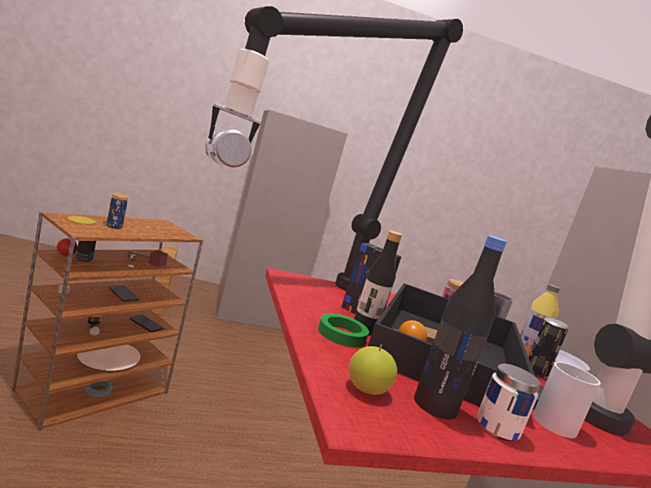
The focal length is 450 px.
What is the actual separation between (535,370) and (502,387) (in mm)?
382

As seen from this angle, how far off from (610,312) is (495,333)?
0.400m

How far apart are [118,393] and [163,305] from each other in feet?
1.550

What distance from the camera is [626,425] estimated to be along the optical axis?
83.9 cm

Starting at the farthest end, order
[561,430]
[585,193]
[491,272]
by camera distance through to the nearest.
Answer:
[585,193], [561,430], [491,272]

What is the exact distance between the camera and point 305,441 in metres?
2.076

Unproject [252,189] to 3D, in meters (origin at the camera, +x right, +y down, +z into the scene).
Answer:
(-0.474, -0.357, 2.896)

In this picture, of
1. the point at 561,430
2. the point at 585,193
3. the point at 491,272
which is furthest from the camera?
the point at 585,193

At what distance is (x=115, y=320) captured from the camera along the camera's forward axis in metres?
2.007

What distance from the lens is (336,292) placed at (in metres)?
1.220

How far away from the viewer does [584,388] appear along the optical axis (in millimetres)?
759

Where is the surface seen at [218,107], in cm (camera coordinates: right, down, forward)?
(-22.0, -28.0, 91.5)

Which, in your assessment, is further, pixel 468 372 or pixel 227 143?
pixel 227 143

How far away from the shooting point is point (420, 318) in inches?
47.08

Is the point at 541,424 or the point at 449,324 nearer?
the point at 449,324

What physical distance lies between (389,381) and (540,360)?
49.8 cm

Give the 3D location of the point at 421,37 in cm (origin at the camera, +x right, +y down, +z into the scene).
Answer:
(24.5, -52.8, 114.0)

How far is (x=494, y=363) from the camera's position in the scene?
102.5 cm

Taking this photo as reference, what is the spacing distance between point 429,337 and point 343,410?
0.385 metres

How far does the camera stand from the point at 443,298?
3.888ft

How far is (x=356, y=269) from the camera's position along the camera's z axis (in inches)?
42.74

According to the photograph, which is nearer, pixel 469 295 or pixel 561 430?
pixel 469 295

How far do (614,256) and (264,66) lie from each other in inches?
44.13
